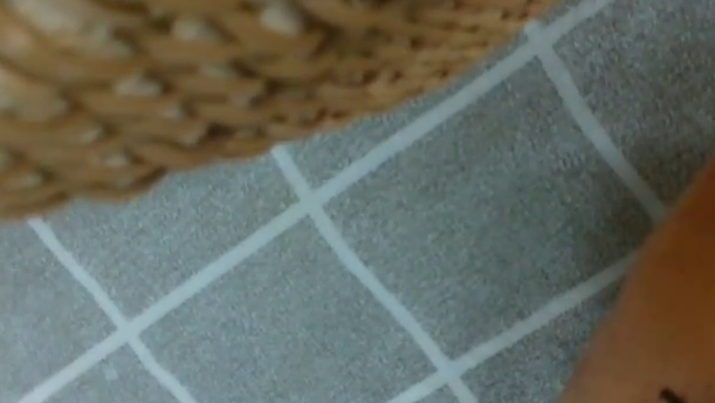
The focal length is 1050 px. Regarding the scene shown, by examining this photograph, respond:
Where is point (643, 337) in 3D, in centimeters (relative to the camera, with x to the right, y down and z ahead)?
(3.2, 1.6, 11.7)

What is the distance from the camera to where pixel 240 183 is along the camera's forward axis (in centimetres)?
17.8

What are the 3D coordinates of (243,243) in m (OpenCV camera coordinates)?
(-0.019, 0.007, 0.180)

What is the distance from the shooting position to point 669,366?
4.39 inches

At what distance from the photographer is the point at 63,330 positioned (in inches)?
7.76

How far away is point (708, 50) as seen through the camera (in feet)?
0.478

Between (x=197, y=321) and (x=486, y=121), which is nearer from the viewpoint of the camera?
(x=486, y=121)

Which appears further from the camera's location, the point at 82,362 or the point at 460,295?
the point at 82,362

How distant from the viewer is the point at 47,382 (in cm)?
20.1

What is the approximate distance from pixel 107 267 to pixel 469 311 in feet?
0.214

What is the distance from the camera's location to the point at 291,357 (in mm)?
182

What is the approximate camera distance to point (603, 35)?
0.151m

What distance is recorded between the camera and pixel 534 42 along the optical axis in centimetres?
15.5

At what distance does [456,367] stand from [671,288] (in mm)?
62

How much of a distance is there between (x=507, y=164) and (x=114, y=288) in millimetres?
75

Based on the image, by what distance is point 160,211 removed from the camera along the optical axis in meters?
0.184

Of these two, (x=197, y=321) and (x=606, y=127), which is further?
(x=197, y=321)

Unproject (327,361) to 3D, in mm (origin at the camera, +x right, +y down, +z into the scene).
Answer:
(-5, 27, 180)

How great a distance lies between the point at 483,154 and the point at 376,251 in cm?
2.5
